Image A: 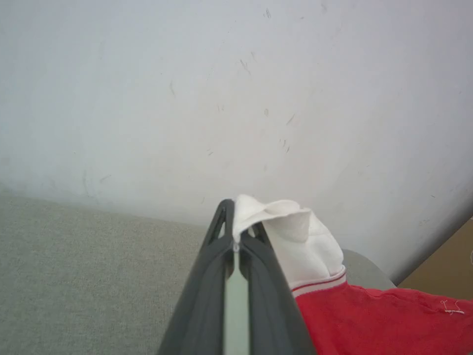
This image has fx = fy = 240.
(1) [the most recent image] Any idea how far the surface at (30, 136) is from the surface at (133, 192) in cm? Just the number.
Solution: 21.8
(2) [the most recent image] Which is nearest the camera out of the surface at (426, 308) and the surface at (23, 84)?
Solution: surface at (426, 308)
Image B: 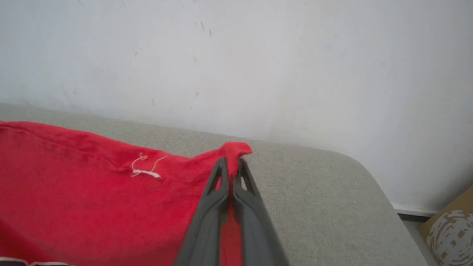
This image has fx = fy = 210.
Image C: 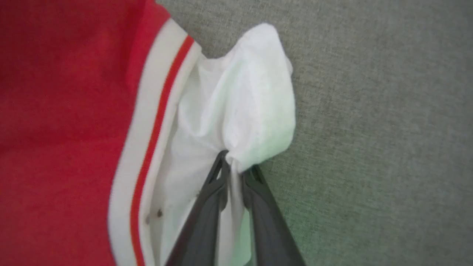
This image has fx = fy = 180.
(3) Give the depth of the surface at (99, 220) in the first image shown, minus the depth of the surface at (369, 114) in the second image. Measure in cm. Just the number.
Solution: -14.4
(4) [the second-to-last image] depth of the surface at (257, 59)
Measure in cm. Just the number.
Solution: 48.8
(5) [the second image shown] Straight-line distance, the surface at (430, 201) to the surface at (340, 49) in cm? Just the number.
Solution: 71.0
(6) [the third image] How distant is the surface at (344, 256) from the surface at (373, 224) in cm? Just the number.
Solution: 2.4
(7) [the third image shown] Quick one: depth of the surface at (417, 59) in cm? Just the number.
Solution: 10.5
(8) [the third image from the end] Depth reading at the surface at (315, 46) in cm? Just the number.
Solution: 48.2
